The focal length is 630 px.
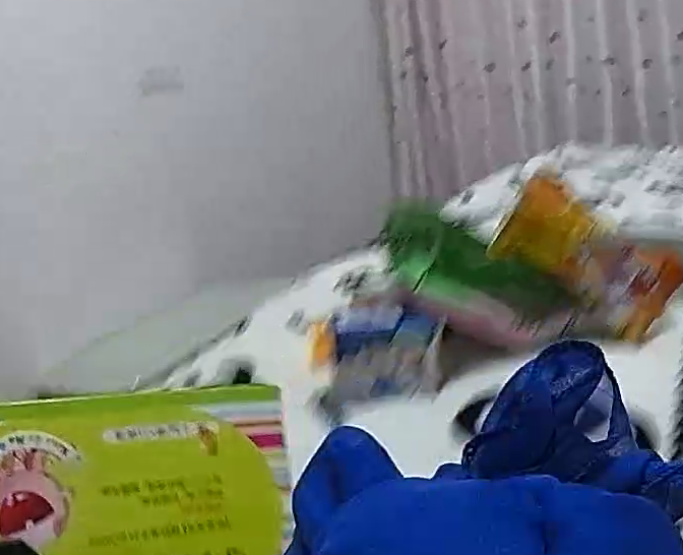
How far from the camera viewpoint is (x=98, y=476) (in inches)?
7.48

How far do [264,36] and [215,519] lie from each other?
213.8 cm

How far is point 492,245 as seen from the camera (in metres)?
0.426

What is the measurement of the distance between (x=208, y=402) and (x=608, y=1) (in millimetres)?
2478

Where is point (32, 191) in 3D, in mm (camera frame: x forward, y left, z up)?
(1456, 796, 257)

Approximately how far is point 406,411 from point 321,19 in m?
2.240

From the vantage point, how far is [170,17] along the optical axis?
69.41 inches

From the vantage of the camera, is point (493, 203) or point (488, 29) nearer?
point (493, 203)

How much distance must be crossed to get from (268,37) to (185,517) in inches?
84.63

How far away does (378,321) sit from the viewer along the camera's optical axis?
412 millimetres

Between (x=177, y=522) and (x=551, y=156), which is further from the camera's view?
(x=551, y=156)

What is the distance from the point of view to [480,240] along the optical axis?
1.429 ft

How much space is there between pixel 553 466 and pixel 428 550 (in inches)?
1.49

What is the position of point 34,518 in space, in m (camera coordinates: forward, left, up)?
(0.176, 0.105, -0.069)

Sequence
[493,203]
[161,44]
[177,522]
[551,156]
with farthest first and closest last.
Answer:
[161,44] → [551,156] → [493,203] → [177,522]

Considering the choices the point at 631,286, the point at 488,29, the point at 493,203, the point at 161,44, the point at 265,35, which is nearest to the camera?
the point at 631,286

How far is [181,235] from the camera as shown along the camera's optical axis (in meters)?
1.857

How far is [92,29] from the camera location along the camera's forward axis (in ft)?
5.104

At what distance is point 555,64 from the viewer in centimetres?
234.9

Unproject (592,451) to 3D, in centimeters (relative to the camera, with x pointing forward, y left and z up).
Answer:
(10.5, -4.6, -3.1)

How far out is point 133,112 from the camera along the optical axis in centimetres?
169.4

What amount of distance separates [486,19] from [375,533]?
267.6cm

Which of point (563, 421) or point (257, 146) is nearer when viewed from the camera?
point (563, 421)
